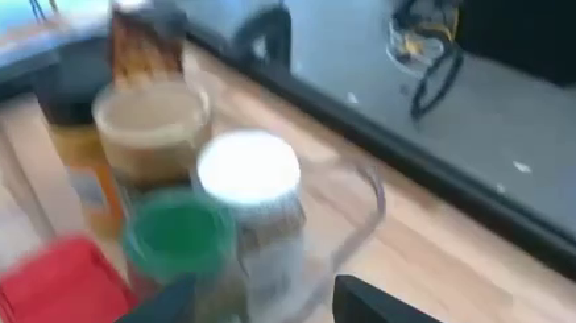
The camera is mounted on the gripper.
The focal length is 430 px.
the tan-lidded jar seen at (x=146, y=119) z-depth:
20.7 cm.
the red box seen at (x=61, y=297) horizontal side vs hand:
Left.
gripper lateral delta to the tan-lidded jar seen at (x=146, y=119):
Left 5.4 cm.
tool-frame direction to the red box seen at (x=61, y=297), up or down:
Down.
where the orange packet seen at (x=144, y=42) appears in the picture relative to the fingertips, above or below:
Above.
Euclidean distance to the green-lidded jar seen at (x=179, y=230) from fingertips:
6.6 cm.
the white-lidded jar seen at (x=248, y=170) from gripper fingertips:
8.5 cm.
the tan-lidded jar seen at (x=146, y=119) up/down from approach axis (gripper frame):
Up 2.7 cm.
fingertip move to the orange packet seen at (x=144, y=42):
Left 6.6 cm, up 6.3 cm, forward 18.1 cm.
